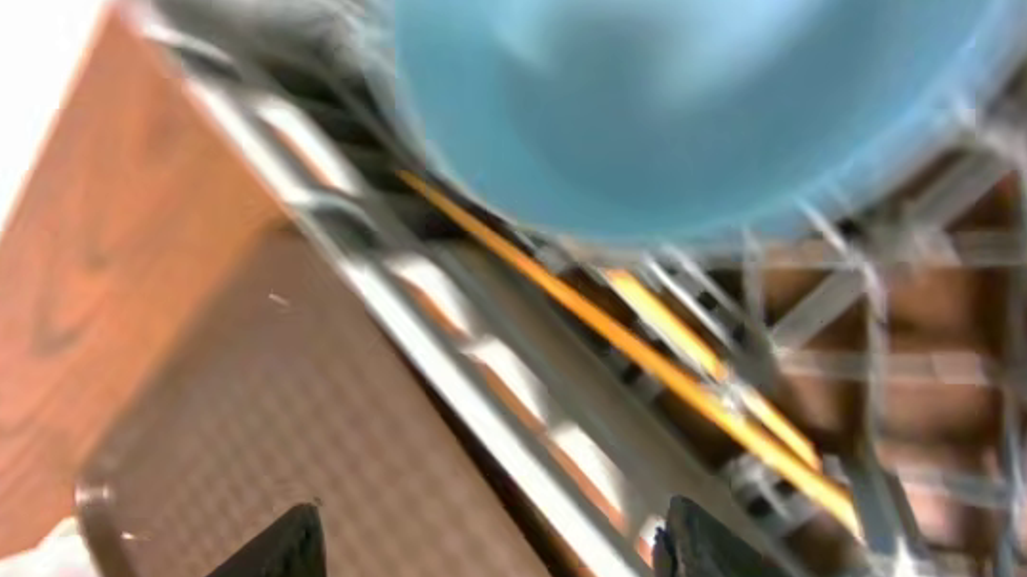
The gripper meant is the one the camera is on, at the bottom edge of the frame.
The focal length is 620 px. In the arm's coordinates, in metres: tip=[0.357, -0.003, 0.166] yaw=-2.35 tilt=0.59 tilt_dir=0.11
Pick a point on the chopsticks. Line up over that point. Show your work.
Chopsticks: pixel (678, 331)
Going straight down, the gripper lands at: (675, 395)
Gap right in the picture ≈ 0.001 m
Gap up in the picture ≈ 0.025 m
Picture right, in the arm's axes = (cos(yaw), sin(yaw)) = (cos(-2.35), sin(-2.35)) = (-0.703, -0.711)
Picture up, in the arm's axes = (-sin(yaw), cos(yaw)) = (0.711, -0.703)
Move = gap right × picture right + gap up × picture up = 0.001 × (-0.703, -0.711) + 0.025 × (0.711, -0.703) = (0.017, -0.018) m
Target = tip + move = (0.357, -0.003) + (0.017, -0.018) = (0.374, -0.021) m
Length of the move = √(0.017² + (-0.018)²) = 0.025 m
Lined up before the move (within 0.02 m)? 0.025 ≥ 0.02, so no
